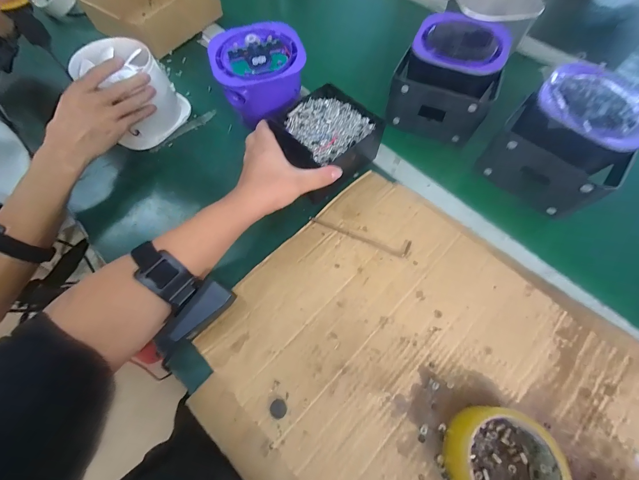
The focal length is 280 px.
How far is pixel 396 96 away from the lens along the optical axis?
1.509 feet

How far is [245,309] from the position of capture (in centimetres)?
34.8

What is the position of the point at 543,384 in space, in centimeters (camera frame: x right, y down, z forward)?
(24.4, 15.7, 30.9)

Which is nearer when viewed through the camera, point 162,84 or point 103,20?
point 162,84

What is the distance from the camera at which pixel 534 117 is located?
424 millimetres

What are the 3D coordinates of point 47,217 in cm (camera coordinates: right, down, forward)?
(-36.5, -3.0, 38.1)

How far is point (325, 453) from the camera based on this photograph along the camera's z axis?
28.5cm

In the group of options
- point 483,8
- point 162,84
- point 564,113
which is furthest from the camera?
point 483,8

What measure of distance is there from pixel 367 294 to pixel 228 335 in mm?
175

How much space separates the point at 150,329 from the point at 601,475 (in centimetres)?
46.6

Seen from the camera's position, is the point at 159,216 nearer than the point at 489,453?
No

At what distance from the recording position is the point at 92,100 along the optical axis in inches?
14.68

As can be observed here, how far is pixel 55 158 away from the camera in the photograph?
1.204ft

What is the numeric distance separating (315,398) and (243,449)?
3.37 inches

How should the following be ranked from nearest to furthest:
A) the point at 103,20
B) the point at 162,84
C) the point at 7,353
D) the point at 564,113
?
1. the point at 7,353
2. the point at 564,113
3. the point at 162,84
4. the point at 103,20

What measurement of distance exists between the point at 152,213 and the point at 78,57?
25.8 cm

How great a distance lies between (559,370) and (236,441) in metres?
0.357

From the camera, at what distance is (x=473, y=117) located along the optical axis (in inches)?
16.98

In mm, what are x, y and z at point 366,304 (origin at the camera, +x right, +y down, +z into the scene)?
(58, 79, 349)

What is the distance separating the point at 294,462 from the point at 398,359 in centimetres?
14.9

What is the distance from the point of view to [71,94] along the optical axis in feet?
1.193

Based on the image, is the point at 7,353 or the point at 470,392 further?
the point at 470,392

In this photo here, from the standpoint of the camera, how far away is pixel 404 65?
0.473m
